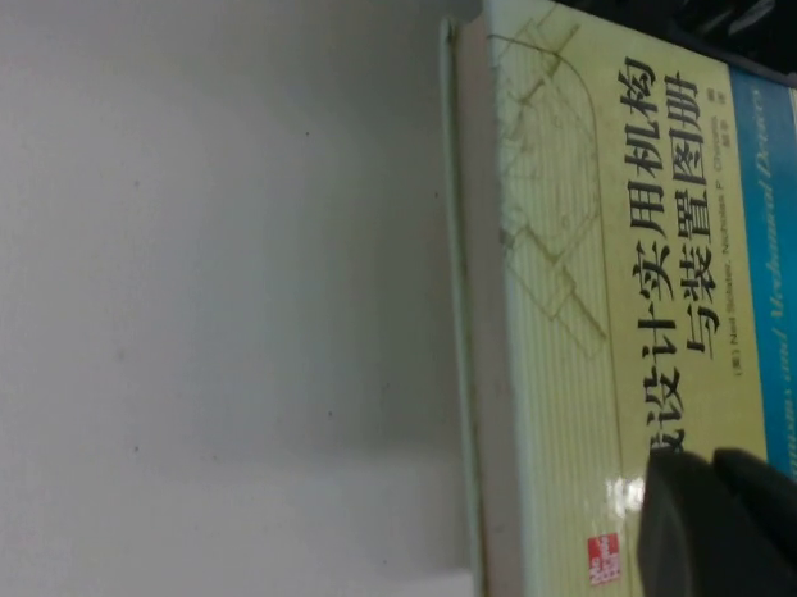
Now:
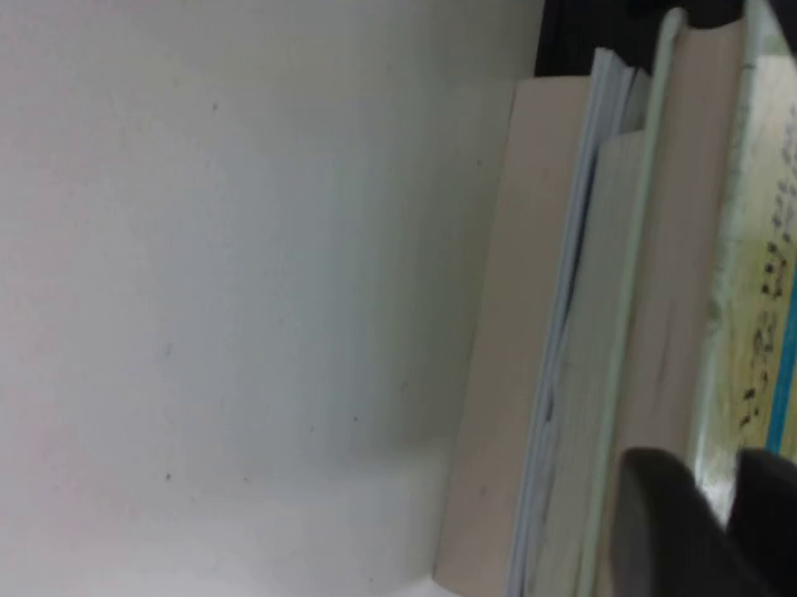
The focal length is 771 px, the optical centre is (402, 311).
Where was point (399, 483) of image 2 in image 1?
[395, 473]
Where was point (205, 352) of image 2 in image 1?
[158, 356]
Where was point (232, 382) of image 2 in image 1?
[189, 379]
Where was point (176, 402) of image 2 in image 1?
[136, 393]
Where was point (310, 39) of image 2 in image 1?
[227, 126]
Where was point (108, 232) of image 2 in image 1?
[62, 274]
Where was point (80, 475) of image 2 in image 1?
[58, 442]
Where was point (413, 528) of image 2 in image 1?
[424, 517]
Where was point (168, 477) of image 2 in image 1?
[137, 449]
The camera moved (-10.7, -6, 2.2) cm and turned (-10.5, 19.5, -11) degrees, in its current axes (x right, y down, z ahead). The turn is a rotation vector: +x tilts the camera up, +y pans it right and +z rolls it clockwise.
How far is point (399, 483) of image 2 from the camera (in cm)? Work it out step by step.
In image 1: (395, 473)
Lens distortion: small
With the camera's turn undone = (395, 473) rotated by (10.5, -19.5, 11) degrees = (106, 304)
Parallax in x = 106 - 399 = -293 px
Pixels from centre = 106 - 402 = -296 px
Depth = (focal length * move right - pixels from centre * move ahead) / parallax = (771 * (-10.7) - (-296) * 2.2) / (-293) = (-8249.7 - (-651.2)) / (-293) = -7598.5 / (-293) = 25.9 cm
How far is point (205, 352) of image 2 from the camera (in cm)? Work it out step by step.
In image 1: (158, 356)
Lens distortion: small
With the camera's turn undone = (158, 356) rotated by (10.5, -19.5, 11) degrees = (-175, 122)
Parallax in x = -175 - 205 = -380 px
Pixels from centre = -175 - 402 = -577 px
Depth = (focal length * move right - pixels from centre * move ahead) / parallax = (771 * (-10.7) - (-577) * 2.2) / (-380) = (-8249.7 - (-1269.4)) / (-380) = -6980.3 / (-380) = 18.4 cm
